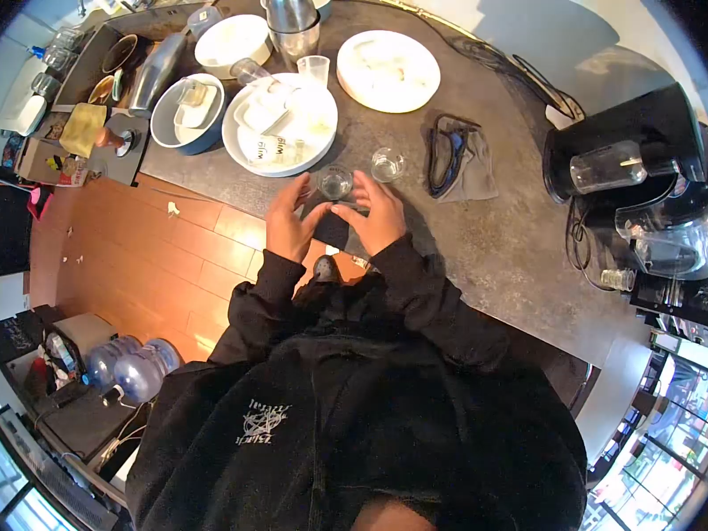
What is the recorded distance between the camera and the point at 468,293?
1.546 feet

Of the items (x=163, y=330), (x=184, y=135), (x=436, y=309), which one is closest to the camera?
(x=436, y=309)

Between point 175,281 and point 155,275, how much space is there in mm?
125

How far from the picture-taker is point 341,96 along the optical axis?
421 millimetres

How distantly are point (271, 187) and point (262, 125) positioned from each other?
4.35 inches

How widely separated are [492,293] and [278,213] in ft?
1.328

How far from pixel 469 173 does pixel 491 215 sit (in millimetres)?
90

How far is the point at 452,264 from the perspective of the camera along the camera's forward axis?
46.4 cm

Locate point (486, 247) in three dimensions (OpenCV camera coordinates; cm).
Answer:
(24.9, -3.6, 46.6)

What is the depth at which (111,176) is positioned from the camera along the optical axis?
393 mm

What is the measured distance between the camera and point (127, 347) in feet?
3.487

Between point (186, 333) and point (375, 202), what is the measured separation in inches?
53.54

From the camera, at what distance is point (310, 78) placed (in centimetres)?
35.2

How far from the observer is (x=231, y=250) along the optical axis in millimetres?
1286

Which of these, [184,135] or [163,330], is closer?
[184,135]

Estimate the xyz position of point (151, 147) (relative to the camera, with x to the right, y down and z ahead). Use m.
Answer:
(-0.392, -0.238, 0.388)

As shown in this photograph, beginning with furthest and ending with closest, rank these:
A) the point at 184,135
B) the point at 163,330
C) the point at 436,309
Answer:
1. the point at 163,330
2. the point at 184,135
3. the point at 436,309

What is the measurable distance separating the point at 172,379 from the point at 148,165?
41.1 centimetres

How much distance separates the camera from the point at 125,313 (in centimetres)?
115.4

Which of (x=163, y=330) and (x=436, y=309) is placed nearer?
(x=436, y=309)

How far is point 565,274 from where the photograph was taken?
0.482 meters

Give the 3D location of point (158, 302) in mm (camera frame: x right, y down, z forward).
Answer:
(-1031, 186, 1153)
